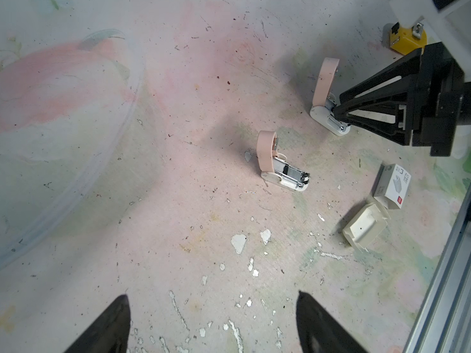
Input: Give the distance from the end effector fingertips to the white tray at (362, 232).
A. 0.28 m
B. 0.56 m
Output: A. 0.28 m
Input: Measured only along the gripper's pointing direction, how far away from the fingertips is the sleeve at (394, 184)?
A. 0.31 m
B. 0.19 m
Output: B. 0.19 m
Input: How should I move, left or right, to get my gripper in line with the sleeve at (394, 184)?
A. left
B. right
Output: B. right
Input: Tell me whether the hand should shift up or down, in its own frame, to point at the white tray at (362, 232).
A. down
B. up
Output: A. down
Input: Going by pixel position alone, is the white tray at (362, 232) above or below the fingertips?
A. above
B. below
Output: A. above
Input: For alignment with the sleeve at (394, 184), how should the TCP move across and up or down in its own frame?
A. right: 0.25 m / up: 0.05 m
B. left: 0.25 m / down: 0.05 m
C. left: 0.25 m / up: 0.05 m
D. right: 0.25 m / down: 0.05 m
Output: D. right: 0.25 m / down: 0.05 m
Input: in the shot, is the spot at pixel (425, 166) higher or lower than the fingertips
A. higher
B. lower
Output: A. higher
